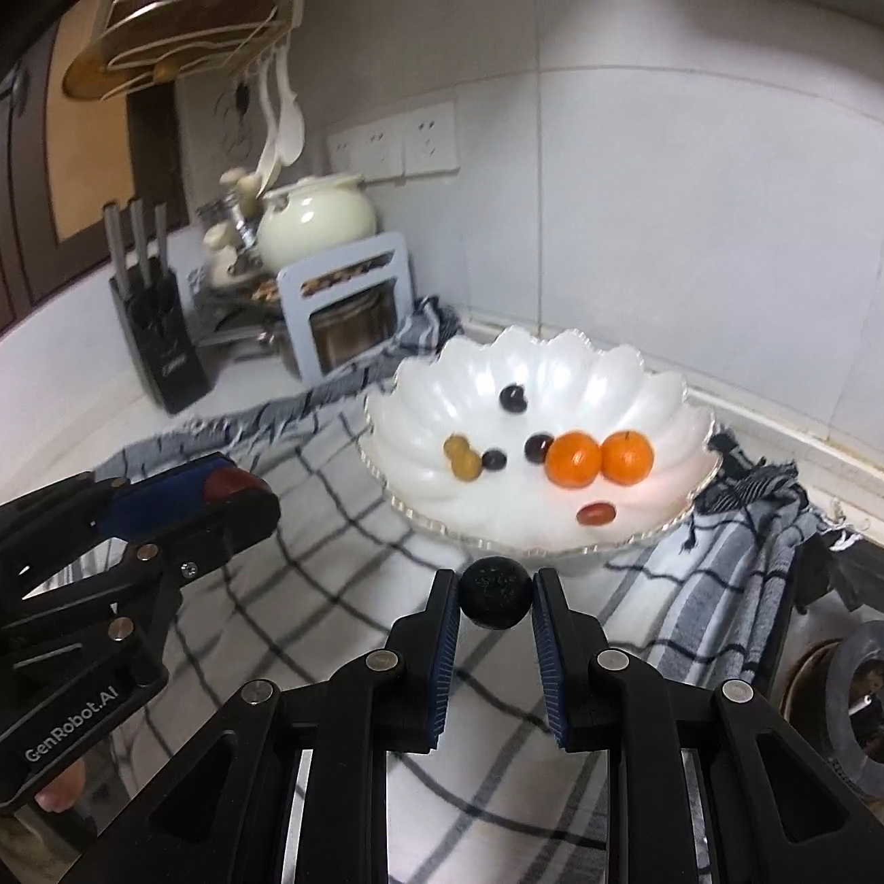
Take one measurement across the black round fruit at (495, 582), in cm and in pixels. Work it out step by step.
Real span ≈ 2.2 cm
Endpoints: (495, 556), (495, 629)
Span in the image = 629 - 556 = 73 px
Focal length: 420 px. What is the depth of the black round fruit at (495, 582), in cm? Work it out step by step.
Depth = focal length × real span / span in the image = 420 × 2.2 / 73 = 12.7 cm
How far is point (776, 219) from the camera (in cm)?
24.4
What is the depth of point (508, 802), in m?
0.169
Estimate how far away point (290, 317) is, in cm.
39.2
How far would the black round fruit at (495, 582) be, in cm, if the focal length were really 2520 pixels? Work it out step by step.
Depth = focal length × real span / span in the image = 2520 × 2.2 / 73 = 75.9 cm
